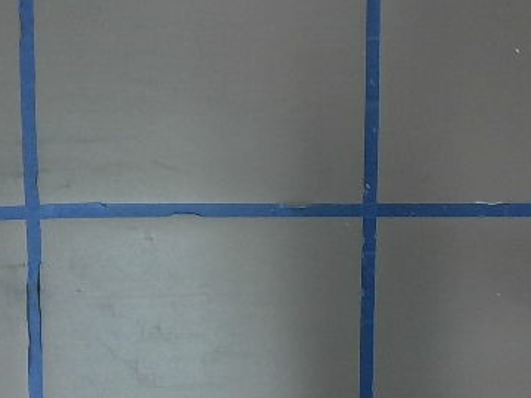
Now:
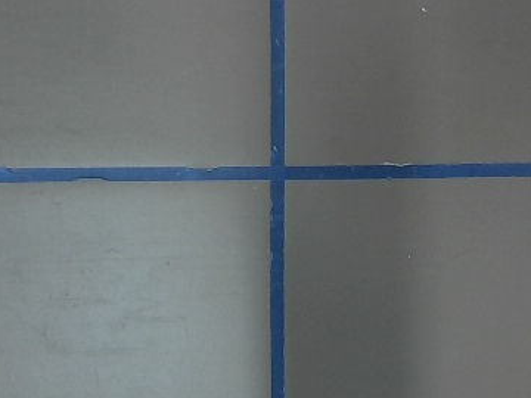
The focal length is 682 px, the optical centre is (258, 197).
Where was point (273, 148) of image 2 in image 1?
[366, 185]
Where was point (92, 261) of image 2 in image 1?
[184, 296]
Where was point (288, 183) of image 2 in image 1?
[380, 220]
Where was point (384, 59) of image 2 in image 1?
[477, 99]
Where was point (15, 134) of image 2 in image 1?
[111, 170]
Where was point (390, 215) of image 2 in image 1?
[480, 253]
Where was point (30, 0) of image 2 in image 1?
[129, 38]
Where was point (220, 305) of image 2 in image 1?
[310, 341]
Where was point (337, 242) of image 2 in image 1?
[427, 279]
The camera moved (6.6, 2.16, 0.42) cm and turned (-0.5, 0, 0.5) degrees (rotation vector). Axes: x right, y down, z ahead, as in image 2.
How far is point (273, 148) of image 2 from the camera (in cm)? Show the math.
Match in image 1: (366, 185)
Lens distortion: small
Corrected for the turn = (366, 185) rotated by (0.5, 0, -0.5) degrees = (366, 178)
Shift in x = 366 - 273 = 93 px
Pixels from centre = 366 - 258 = 108 px
Depth = (focal length * move right - pixels from centre * move ahead) / shift = (682 * 6.6 - 108 * 0.42) / 93 = (4501.2 - 45.36) / 93 = 4455.84 / 93 = 47.9 cm
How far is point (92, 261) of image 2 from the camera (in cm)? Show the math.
Match in image 1: (184, 296)
Lens distortion: small
Corrected for the turn = (184, 296) rotated by (0.5, 0, -0.5) degrees = (185, 291)
Shift in x = 185 - 92 = 93 px
Pixels from centre = 185 - 258 = -73 px
Depth = (focal length * move right - pixels from centre * move ahead) / shift = (682 * 6.6 - (-73) * 0.42) / 93 = (4501.2 - (-30.66)) / 93 = 4531.86 / 93 = 48.7 cm
